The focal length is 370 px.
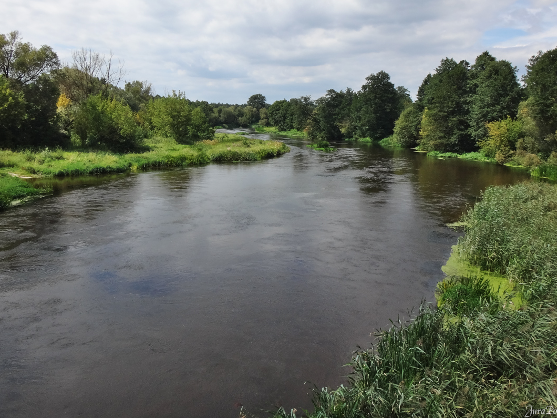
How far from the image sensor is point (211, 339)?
7.63m

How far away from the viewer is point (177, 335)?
25.6ft

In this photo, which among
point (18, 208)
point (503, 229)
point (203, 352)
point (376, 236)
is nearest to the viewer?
point (203, 352)

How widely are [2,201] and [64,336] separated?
13.4m

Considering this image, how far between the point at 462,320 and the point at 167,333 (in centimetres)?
580

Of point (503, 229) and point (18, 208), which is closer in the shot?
point (503, 229)

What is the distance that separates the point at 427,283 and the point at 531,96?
31.0 meters

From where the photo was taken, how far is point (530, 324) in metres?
5.67

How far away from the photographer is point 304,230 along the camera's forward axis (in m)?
14.9

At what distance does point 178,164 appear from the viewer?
3470 cm

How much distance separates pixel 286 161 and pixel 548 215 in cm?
2853

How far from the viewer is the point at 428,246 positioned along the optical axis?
13.0 metres

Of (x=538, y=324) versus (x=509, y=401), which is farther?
(x=538, y=324)

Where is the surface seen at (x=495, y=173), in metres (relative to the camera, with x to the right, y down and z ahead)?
(17.75, -2.89, 29.92)

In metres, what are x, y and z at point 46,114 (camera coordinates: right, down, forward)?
(-22.19, -9.05, 35.03)

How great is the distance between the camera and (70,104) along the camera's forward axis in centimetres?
4687

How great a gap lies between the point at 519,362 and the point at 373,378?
2.03 metres

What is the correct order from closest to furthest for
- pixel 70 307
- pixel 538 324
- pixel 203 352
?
pixel 538 324, pixel 203 352, pixel 70 307

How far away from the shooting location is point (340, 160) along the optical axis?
40.5 m

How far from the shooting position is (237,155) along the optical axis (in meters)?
38.8

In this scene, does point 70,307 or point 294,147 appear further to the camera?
point 294,147

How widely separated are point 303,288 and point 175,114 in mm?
41296

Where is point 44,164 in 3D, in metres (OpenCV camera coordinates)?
(-17.58, -3.36, 27.56)
